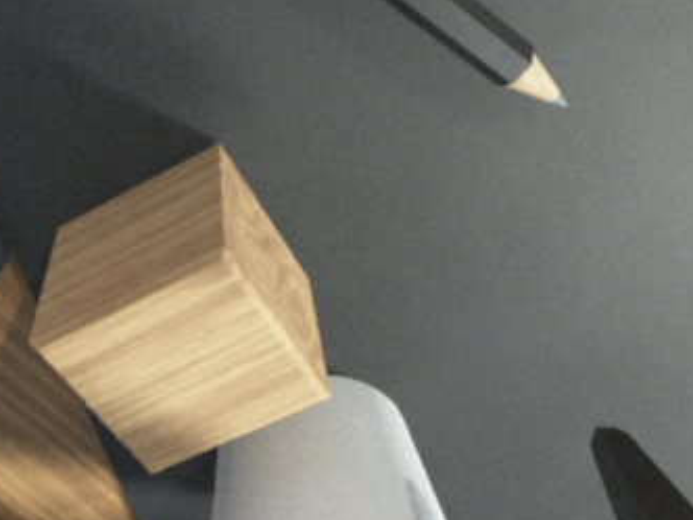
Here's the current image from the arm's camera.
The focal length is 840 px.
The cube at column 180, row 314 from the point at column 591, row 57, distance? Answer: 8.9 centimeters
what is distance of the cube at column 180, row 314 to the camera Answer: 13.2 centimeters
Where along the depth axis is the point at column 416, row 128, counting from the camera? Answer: 16.1 centimeters
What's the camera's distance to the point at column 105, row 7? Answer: 13.8 centimeters
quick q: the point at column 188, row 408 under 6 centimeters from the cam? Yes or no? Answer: no
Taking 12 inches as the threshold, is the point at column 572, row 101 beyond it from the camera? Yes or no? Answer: no
